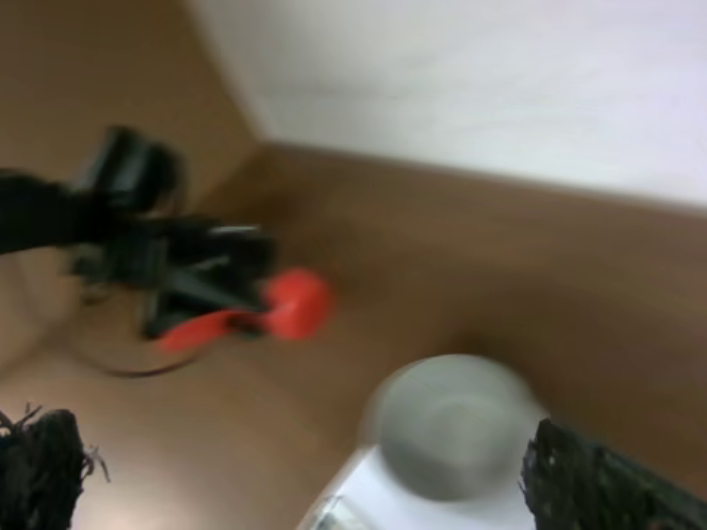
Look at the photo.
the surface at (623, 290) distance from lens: 19.5 inches
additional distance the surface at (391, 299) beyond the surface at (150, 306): 9.5 inches
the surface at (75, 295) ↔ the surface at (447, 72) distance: 30.8 inches
